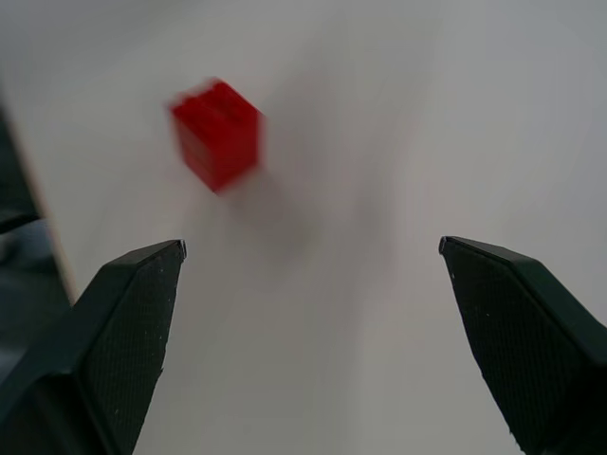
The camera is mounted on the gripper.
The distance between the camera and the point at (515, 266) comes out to 0.07 meters.
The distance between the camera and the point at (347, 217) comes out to 0.20 meters.
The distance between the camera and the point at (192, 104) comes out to 0.18 meters.
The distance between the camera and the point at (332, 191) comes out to 0.21 meters.
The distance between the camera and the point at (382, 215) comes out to 0.20 meters.
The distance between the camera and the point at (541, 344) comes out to 0.06 meters.
